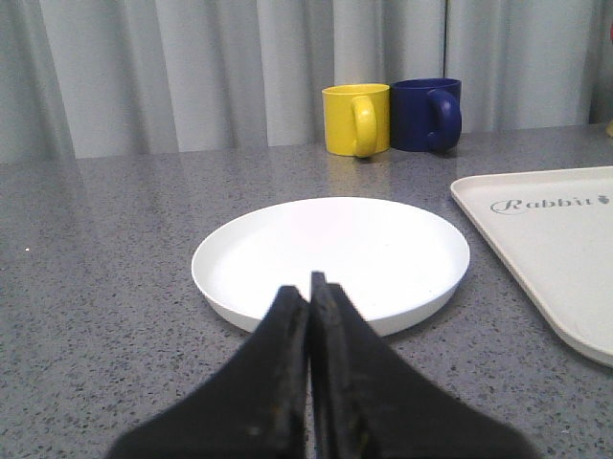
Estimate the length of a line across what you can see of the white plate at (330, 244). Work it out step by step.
Real span ≈ 17.6 cm
Edges: (192, 261), (467, 269)
Span in pixels = √((467 - 192)² + (269 - 261)²) = 275 px
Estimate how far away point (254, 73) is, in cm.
68.8
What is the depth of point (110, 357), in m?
0.26
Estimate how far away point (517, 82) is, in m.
0.66
